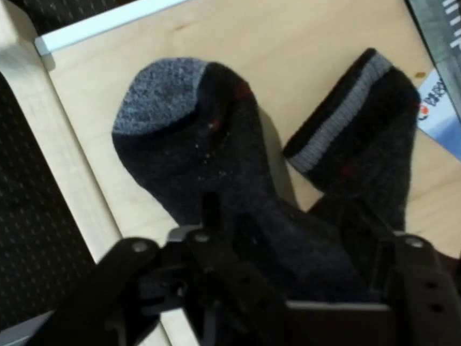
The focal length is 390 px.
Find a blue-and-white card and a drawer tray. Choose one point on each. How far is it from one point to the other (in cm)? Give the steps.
Blue-and-white card: pixel (443, 131), depth ≈ 23.2 cm
Drawer tray: pixel (290, 37), depth ≈ 21.3 cm
Gap across the image ≈ 10.6 cm
Depth gap = 23.2 − 21.3 = 1.9 cm
Distance = √(gap across the image² + depth gap²) = √(10.6² + 1.9²) = 10.8 cm
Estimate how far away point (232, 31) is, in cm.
20.8
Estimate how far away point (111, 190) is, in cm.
21.5
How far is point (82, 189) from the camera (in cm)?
21.1
